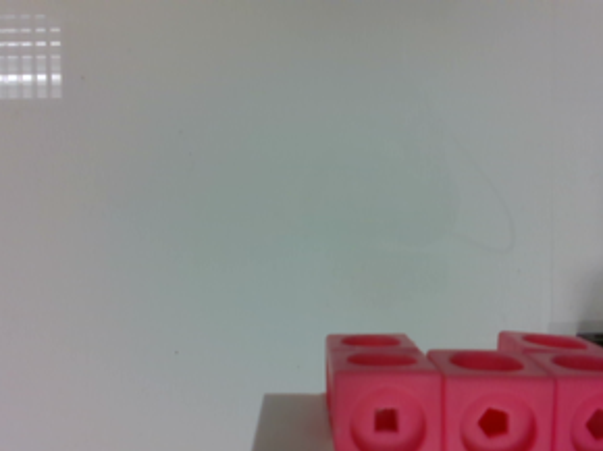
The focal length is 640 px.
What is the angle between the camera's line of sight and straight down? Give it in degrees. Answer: ~1°
